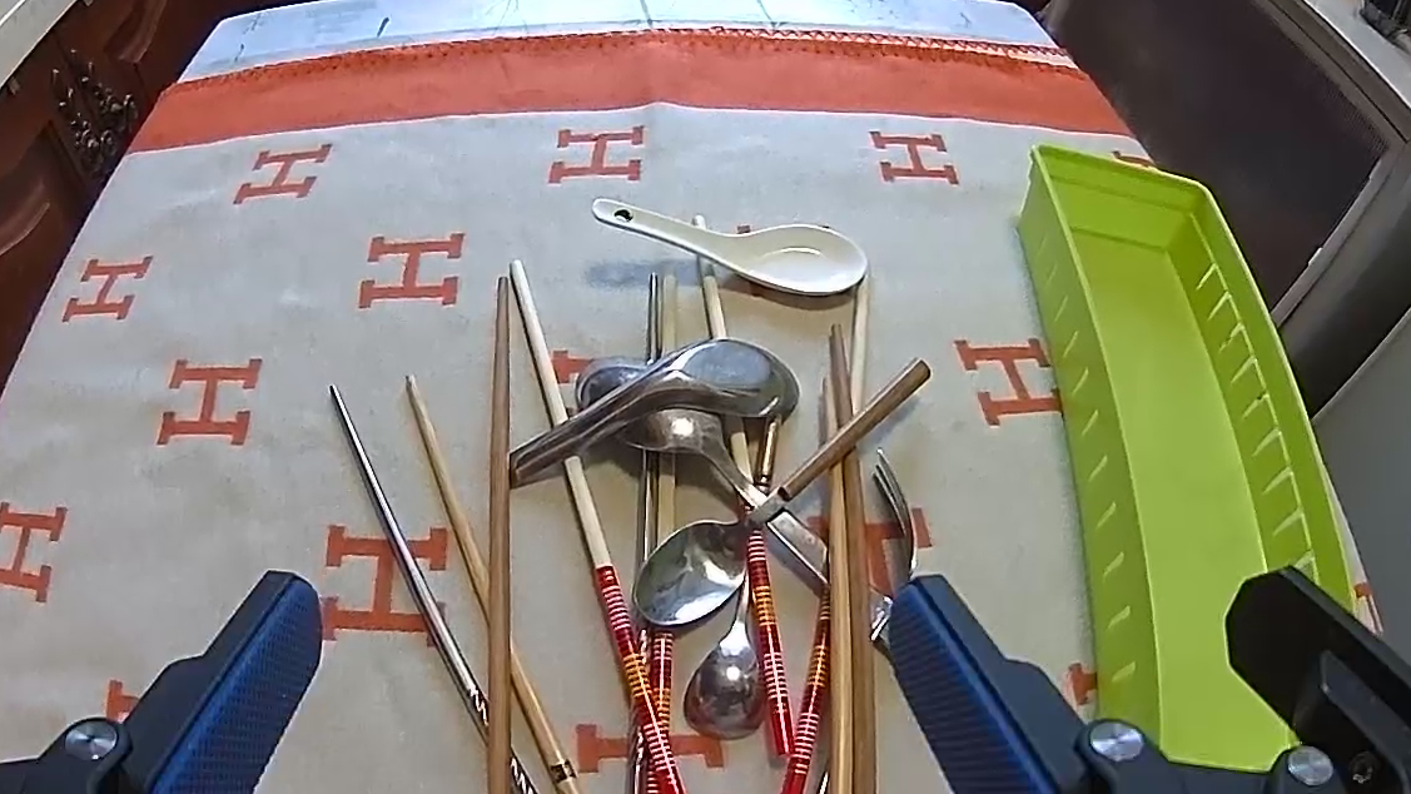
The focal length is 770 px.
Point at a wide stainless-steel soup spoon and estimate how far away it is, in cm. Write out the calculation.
Pixel: (691, 387)
Opposite edges: (551, 428), (789, 370)
Apparent size = sqrt((789 - 551)**2 + (428 - 370)**2) = 245 px
True size ~ 9.4 cm
Distance = focal length * true size / apparent size = 770 * 9.4 / 245 = 29.5 cm
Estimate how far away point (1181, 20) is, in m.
0.623
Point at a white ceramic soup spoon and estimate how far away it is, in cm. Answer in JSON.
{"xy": [753, 248], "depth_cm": 33.6}
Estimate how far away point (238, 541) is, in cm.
26.3
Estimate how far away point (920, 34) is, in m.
0.486
